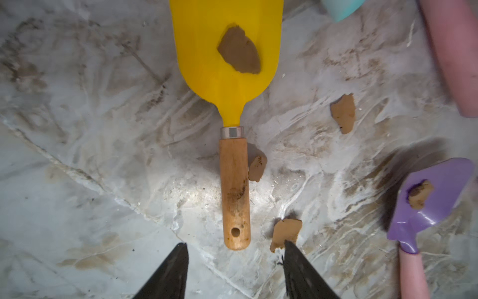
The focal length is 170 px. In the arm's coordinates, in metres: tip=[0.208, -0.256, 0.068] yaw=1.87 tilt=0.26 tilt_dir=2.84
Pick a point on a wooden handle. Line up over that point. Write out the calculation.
Wooden handle: at (233, 147)
Going straight down, the gripper lands at: (230, 217)
Offset right in the image ≈ 0.003 m
Offset up in the image ≈ 0.047 m
Image right, in the arm's axes = (cos(yaw), sin(yaw)) = (cos(1.87), sin(1.87)) = (-0.295, 0.956)
Image up, in the arm's axes = (-sin(yaw), cos(yaw)) = (-0.956, -0.295)
Move = offset right · image right + offset up · image up = 0.003 · (-0.295, 0.956) + 0.047 · (-0.956, -0.295) = (-0.046, -0.011) m
Target = tip + move = (0.208, -0.256) + (-0.046, -0.011) = (0.162, -0.267) m
Distance to move = √((-0.046)² + (-0.011)²) = 0.047 m
Lined up already (within 0.02 m)? 0.047 ≥ 0.02, so no
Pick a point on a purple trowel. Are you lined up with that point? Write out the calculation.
Purple trowel: at (409, 217)
Going straight down, the gripper lands at: (230, 217)
Offset right in the image ≈ 0.178 m
Offset up in the image ≈ -0.024 m
Image right, in the arm's axes = (cos(yaw), sin(yaw)) = (cos(1.87), sin(1.87)) = (-0.295, 0.956)
Image up, in the arm's axes = (-sin(yaw), cos(yaw)) = (-0.956, -0.295)
Move = offset right · image right + offset up · image up = 0.178 · (-0.295, 0.956) + (-0.024) · (-0.956, -0.295) = (-0.030, 0.177) m
Target = tip + move = (0.208, -0.256) + (-0.030, 0.177) = (0.178, -0.079) m
Distance to move = √((-0.030)² + 0.177²) = 0.180 m
Lined up (within 0.02 m)? 0.180 ≥ 0.02, so no
